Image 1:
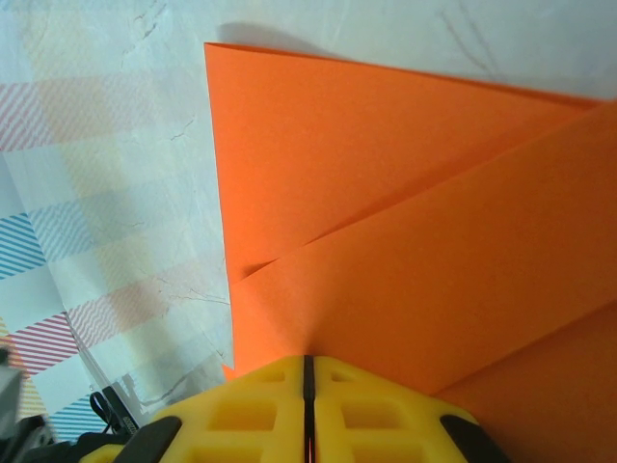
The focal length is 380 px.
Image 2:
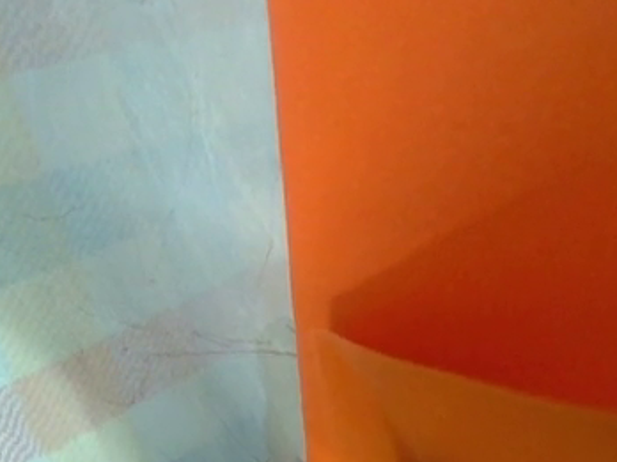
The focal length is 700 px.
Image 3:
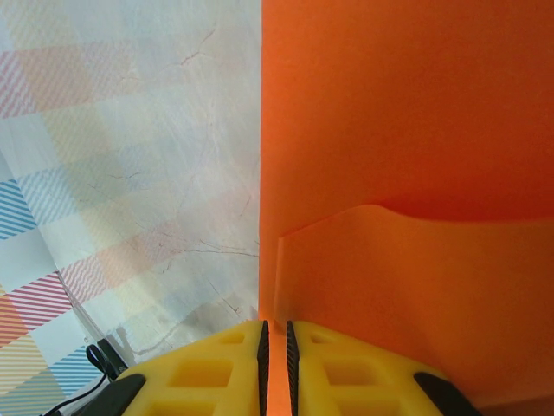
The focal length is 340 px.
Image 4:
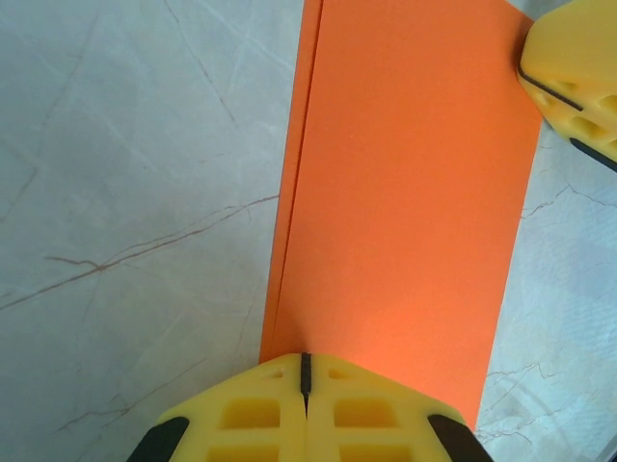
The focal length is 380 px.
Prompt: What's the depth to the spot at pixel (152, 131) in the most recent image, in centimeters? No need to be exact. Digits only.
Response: 6

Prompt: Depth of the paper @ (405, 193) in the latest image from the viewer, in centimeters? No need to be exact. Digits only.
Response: 10

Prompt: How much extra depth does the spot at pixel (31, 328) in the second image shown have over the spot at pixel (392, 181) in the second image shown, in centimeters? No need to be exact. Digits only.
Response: 15

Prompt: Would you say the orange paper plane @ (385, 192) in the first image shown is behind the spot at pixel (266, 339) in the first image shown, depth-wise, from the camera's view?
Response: no

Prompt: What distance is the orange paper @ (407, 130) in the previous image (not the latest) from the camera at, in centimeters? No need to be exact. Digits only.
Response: 5

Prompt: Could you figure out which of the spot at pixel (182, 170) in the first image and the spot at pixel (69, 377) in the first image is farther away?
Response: spot at pixel (69, 377) in the first image

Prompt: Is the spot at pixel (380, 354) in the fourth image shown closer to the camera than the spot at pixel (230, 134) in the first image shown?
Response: no

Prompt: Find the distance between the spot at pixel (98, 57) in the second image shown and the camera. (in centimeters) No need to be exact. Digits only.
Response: 12

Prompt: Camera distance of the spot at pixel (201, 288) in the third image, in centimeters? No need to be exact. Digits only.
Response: 13

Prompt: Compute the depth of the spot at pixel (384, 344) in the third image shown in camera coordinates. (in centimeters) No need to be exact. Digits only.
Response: 7

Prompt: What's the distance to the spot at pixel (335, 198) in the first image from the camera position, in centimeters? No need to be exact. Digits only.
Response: 7

